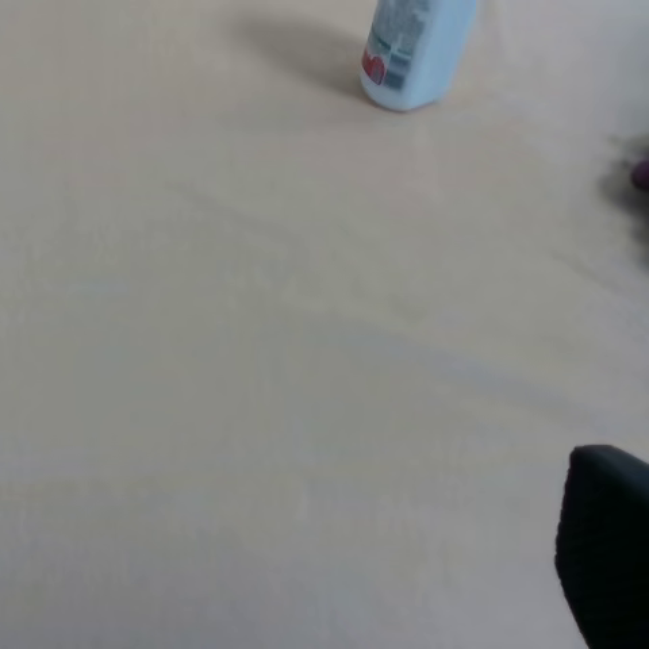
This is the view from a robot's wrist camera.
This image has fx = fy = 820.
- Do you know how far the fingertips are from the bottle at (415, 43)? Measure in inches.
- 17.0 inches
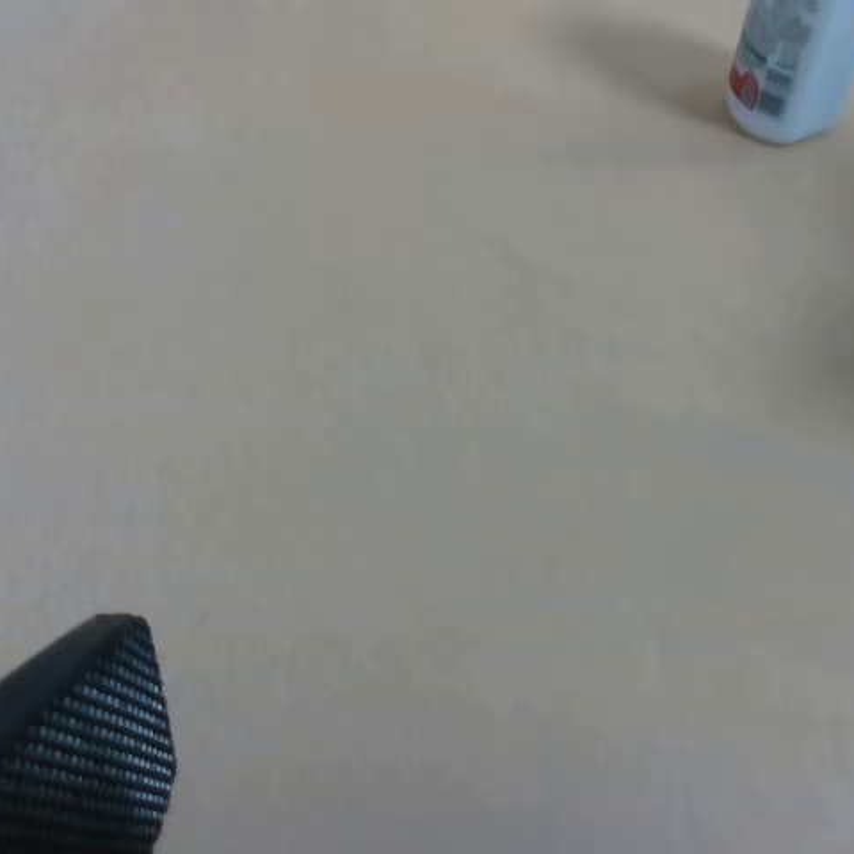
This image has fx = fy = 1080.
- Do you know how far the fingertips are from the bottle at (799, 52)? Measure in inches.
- 17.1 inches
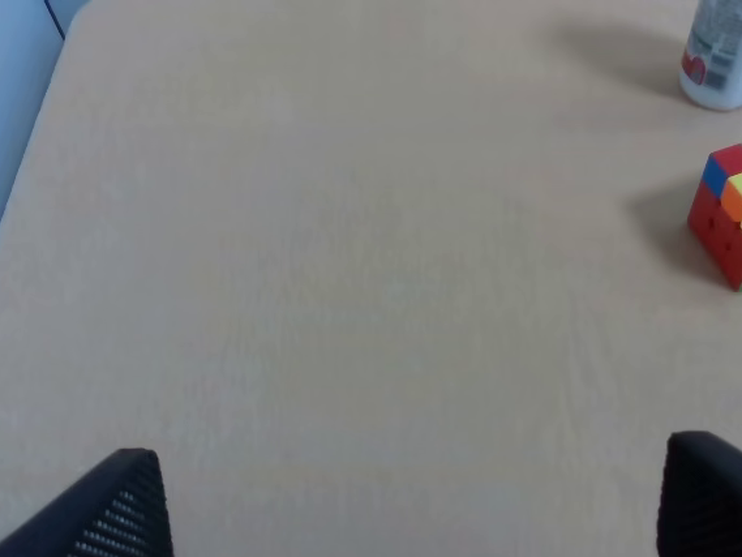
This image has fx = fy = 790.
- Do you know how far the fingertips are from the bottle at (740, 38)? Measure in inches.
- 17.3 inches
